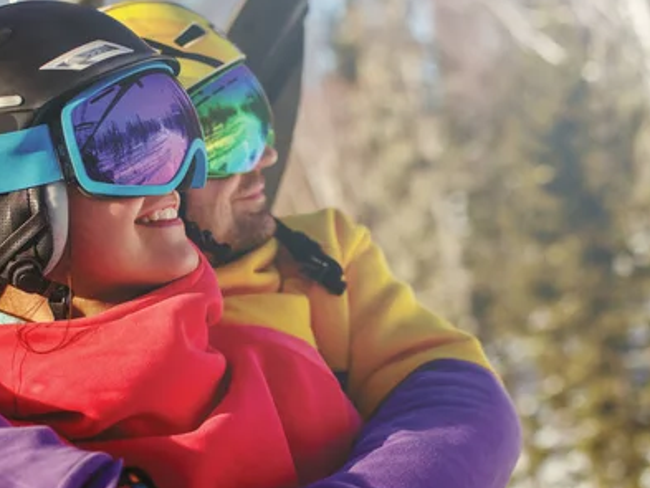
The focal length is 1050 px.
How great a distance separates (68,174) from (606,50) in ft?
58.5

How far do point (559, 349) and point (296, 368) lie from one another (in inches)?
475

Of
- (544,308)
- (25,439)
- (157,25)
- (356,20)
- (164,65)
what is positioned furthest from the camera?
(356,20)

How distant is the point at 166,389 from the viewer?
122 centimetres

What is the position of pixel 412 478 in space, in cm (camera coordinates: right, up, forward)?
(11, -29, 128)

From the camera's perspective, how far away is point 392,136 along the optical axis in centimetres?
1941

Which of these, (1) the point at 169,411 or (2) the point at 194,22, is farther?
(2) the point at 194,22

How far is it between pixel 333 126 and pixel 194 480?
1744cm

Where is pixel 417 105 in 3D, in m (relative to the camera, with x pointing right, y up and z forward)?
(1.78, 2.68, 20.39)

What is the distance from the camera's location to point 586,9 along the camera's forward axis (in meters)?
17.3

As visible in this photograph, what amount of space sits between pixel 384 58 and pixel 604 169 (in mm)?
5505

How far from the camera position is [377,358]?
1.70 m

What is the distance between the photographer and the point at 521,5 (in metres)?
20.3

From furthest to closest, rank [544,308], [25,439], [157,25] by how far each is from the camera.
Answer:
[544,308] → [157,25] → [25,439]

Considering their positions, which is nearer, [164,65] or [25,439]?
[25,439]

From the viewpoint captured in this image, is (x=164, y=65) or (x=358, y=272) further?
(x=358, y=272)

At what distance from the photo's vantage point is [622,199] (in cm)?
1591

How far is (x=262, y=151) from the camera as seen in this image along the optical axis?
1.78 metres

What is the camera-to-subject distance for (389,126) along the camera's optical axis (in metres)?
19.6

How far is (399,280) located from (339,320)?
16 cm

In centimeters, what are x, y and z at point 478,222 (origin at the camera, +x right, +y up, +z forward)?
(244, 34, 1690)

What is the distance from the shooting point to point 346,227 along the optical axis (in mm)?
1889

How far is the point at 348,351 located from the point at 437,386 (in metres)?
0.21
